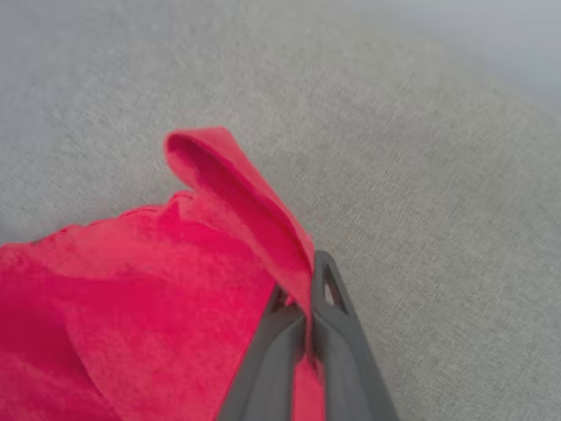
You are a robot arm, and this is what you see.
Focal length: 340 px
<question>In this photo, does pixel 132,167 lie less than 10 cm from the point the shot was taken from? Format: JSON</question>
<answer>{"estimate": false}</answer>
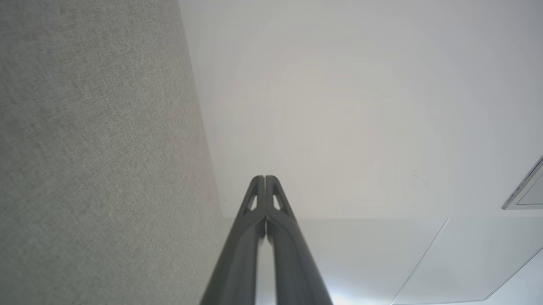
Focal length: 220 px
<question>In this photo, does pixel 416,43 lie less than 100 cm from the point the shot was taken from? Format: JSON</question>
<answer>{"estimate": true}</answer>
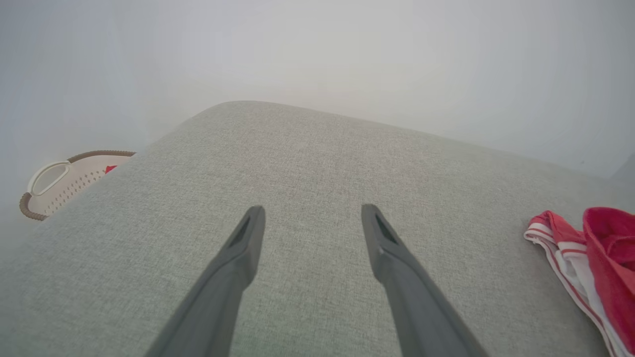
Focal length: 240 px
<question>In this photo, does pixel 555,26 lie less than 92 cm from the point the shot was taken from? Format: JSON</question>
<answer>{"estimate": true}</answer>
